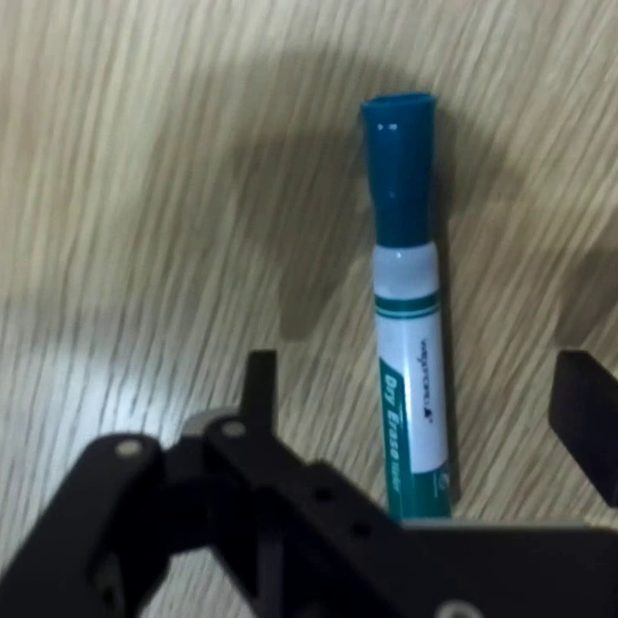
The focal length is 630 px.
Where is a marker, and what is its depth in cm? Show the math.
Pixel: (397, 114)
Edges: (376, 307), (440, 305)
Size in the image = √((440 - 376)² + (307 - 305)²) = 64 px
Actual size ≈ 1.5 cm
Distance from the camera = focal length × actual size / size in the image = 630 × 1.5 / 64 = 14.8 cm
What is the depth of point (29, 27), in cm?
14.3
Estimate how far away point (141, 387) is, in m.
0.177
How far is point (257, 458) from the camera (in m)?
0.109
